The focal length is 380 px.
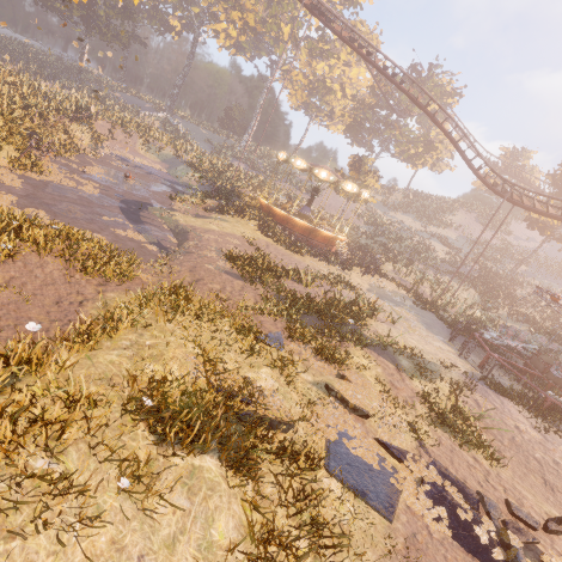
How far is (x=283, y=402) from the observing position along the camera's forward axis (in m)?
7.75

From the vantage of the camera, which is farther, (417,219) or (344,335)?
(417,219)

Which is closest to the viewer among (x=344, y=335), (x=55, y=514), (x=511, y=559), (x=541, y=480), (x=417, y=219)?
(x=55, y=514)

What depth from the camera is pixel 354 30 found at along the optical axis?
3135 centimetres

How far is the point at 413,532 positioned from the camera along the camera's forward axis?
628cm

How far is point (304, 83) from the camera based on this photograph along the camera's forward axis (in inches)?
2393

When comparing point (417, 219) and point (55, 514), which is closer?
point (55, 514)

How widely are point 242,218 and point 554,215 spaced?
2106 centimetres

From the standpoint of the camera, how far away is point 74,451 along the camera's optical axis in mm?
4193

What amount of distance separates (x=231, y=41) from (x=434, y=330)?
58160 millimetres

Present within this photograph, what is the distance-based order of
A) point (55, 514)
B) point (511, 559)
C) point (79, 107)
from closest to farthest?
point (55, 514)
point (511, 559)
point (79, 107)

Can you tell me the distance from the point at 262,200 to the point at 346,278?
10.5 m

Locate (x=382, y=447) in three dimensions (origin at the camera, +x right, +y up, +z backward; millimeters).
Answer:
(2167, -3634, -8262)

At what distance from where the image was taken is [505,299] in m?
40.7

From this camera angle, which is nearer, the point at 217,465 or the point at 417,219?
the point at 217,465

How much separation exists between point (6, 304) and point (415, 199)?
73.1m

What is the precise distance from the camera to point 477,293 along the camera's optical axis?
39743 millimetres

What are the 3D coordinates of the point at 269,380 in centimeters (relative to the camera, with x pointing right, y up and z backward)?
(-26, -215, -805)

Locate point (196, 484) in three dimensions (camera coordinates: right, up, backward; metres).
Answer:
(-1.13, -2.72, -4.86)

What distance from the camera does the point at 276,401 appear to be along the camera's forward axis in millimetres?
7673

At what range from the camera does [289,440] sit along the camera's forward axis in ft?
23.1

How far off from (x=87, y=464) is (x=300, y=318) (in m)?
9.14

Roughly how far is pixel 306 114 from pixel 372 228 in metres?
29.3
